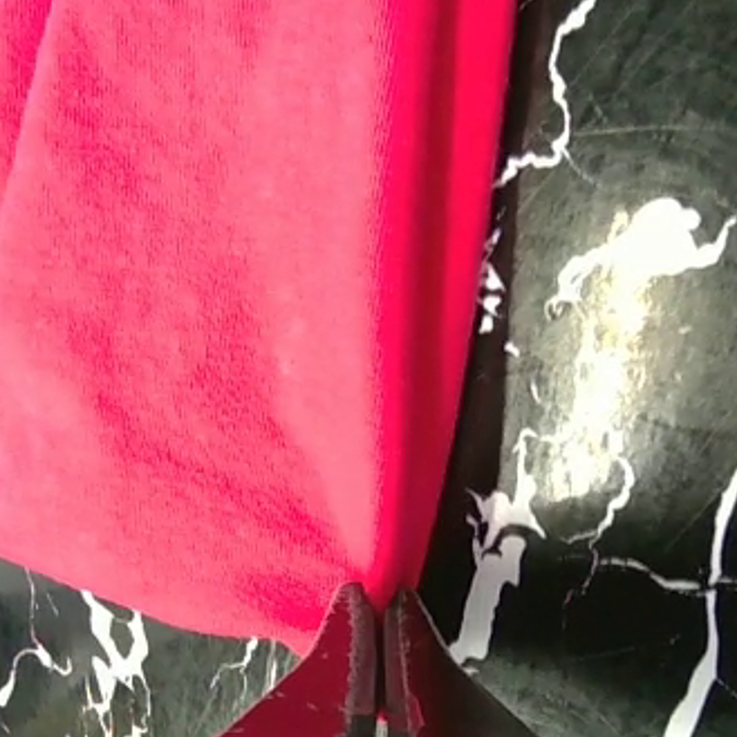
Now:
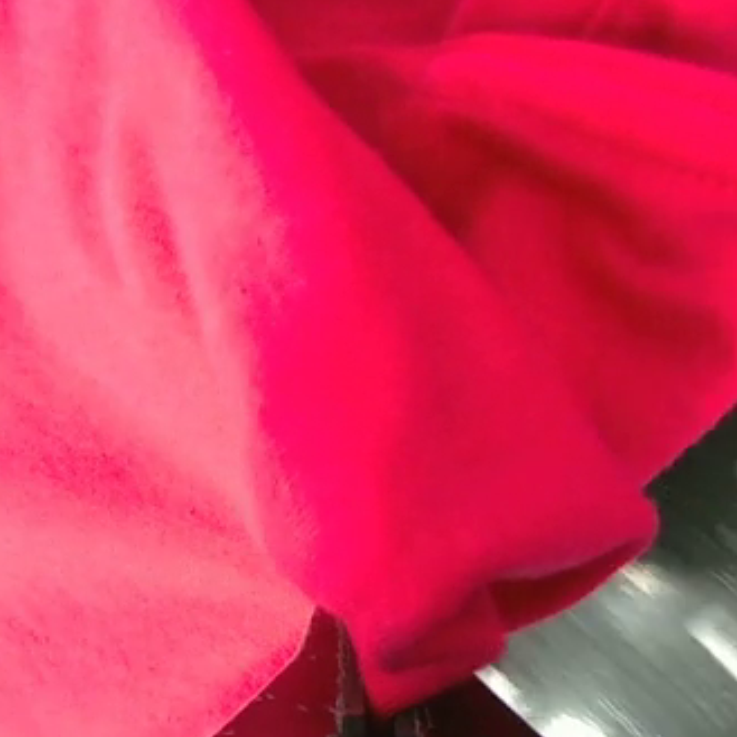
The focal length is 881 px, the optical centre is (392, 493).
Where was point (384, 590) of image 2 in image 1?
moved
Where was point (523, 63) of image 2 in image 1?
out of view
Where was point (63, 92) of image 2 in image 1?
out of view
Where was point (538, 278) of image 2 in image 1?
out of view
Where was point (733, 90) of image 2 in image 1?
out of view
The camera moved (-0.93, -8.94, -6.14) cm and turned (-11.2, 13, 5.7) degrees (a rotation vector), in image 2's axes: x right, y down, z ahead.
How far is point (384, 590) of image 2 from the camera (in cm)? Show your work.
In image 1: it moved, so can't triangulate
Depth by eye: about 10.1 cm
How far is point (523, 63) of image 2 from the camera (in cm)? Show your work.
In image 1: out of view, so can't triangulate
Depth by eye: about 10.7 cm
